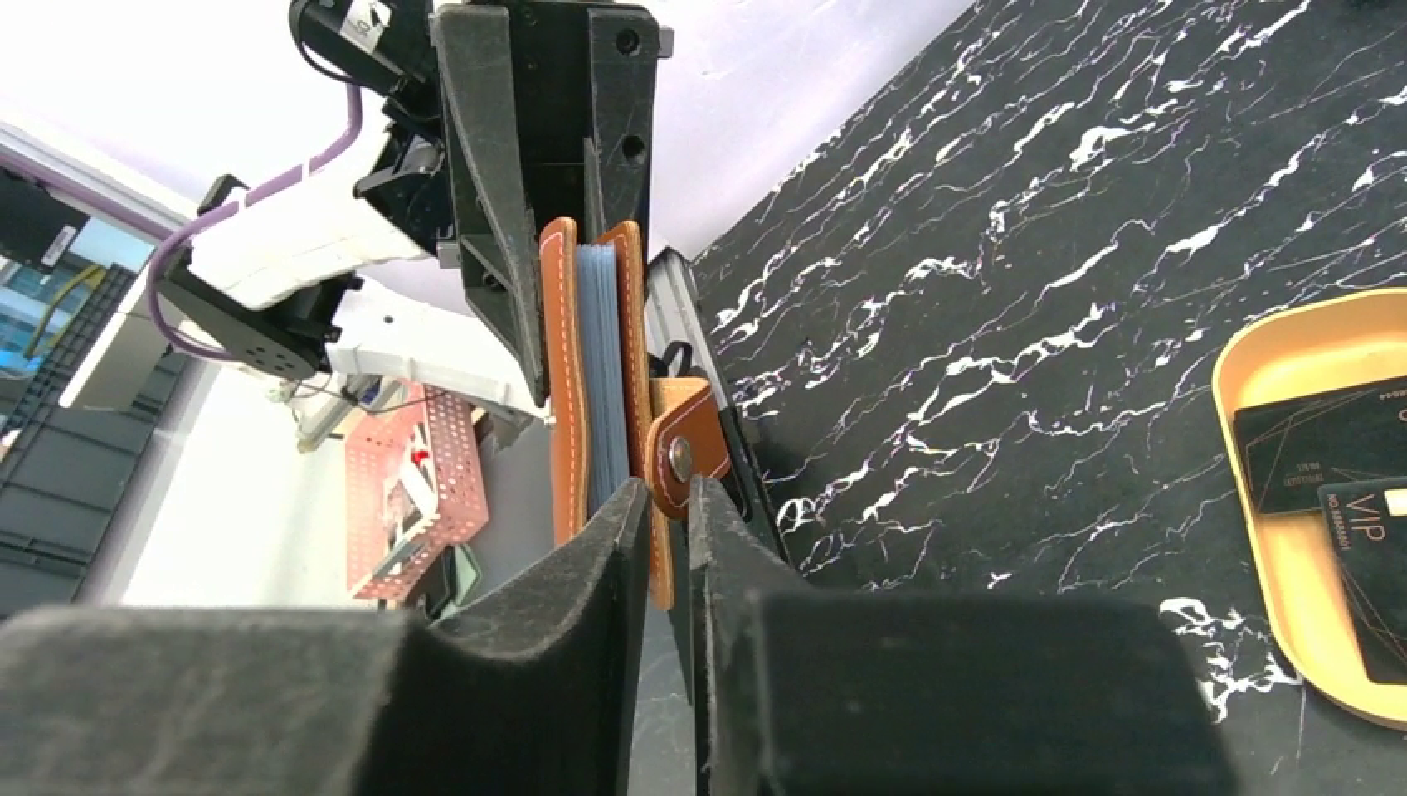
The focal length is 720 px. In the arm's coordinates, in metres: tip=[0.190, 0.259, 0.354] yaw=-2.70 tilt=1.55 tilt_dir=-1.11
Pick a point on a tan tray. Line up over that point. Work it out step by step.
Tan tray: pixel (1326, 347)
Spot straight below the gripper: (1146, 757)
Gap right in the picture ≈ 0.153 m
Gap up in the picture ≈ 0.161 m
Picture right, in the arm's axes = (cos(yaw), sin(yaw)) = (cos(-2.70), sin(-2.70)) = (-0.904, -0.427)
Picture up, in the arm's axes = (-sin(yaw), cos(yaw)) = (0.427, -0.904)
Move = gap right × picture right + gap up × picture up = 0.153 × (-0.904, -0.427) + 0.161 × (0.427, -0.904) = (-0.070, -0.211) m
New position = tip + move = (0.190, 0.259) + (-0.070, -0.211) = (0.120, 0.048) m
Length of the move = √((-0.070)² + (-0.211)²) = 0.222 m
Already lined up (within 0.02 m)? 0.222 ≥ 0.02, so no
